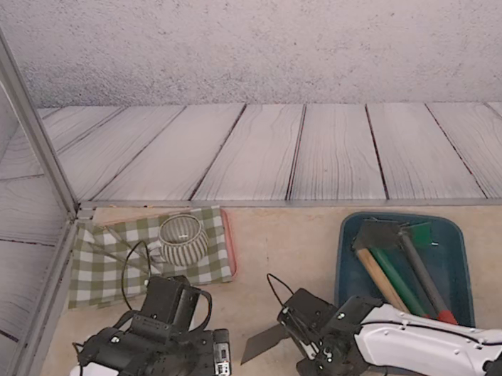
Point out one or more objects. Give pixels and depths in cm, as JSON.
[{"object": "striped ceramic cup", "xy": [183, 242], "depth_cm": 106.2}]
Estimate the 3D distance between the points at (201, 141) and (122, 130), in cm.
16.4
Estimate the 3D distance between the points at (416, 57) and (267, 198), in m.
0.46
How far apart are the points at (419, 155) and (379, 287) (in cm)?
33.6
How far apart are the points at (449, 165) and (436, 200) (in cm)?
9.7
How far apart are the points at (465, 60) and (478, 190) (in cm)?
34.6
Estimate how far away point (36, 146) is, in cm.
111.2
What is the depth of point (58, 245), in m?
1.23
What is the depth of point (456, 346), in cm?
56.4
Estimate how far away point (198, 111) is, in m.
1.09
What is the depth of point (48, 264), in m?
1.19
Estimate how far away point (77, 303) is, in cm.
104.0
